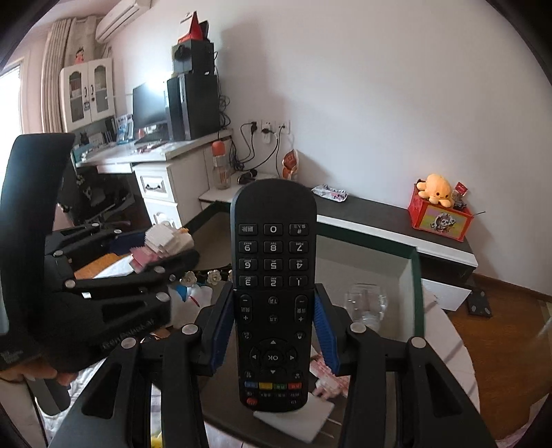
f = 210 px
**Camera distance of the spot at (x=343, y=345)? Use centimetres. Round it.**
approximately 7 cm

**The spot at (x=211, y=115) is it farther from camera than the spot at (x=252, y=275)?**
yep

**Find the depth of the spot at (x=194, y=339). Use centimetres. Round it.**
approximately 7 cm

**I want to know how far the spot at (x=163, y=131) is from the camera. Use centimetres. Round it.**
approximately 124 cm

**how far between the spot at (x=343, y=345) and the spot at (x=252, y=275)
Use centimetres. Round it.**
approximately 5 cm

